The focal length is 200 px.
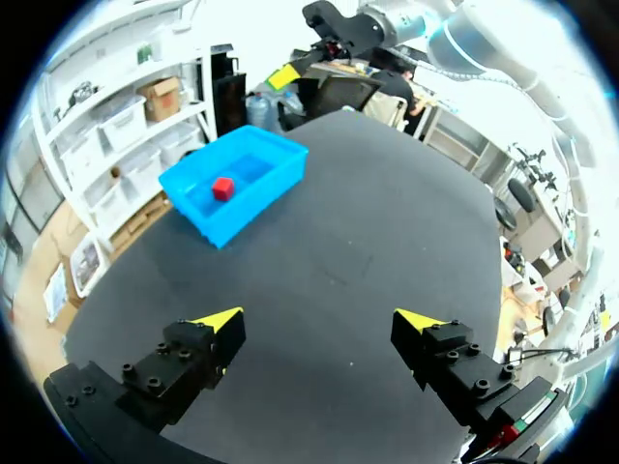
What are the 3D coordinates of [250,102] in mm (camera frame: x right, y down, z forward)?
(-618, -1228, 1511)

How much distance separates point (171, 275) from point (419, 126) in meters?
2.48

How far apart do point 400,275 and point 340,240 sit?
0.12 m

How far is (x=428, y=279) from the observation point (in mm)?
312

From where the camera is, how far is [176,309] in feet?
0.71

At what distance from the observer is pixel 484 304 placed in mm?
295

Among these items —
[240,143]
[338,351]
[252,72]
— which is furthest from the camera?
[252,72]

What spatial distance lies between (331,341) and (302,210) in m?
0.22

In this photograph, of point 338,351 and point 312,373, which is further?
point 338,351

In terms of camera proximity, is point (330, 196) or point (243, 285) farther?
point (330, 196)

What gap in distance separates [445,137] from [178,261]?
3.04 metres

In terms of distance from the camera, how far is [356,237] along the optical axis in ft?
1.11

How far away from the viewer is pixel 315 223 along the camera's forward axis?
342 millimetres

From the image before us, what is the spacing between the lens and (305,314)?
252 mm

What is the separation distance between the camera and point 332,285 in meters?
0.28

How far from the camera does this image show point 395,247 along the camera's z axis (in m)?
0.34

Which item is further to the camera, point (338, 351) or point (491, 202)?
point (491, 202)

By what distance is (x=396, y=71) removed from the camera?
1.31m

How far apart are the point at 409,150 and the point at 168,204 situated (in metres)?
1.48

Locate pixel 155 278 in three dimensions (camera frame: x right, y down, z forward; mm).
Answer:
(-248, 64, 233)

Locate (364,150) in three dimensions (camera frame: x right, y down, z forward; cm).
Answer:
(12.7, -23.9, 52.1)

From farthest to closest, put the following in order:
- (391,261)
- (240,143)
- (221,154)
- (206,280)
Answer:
(240,143) > (221,154) > (391,261) > (206,280)

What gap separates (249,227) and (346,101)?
3.600 ft
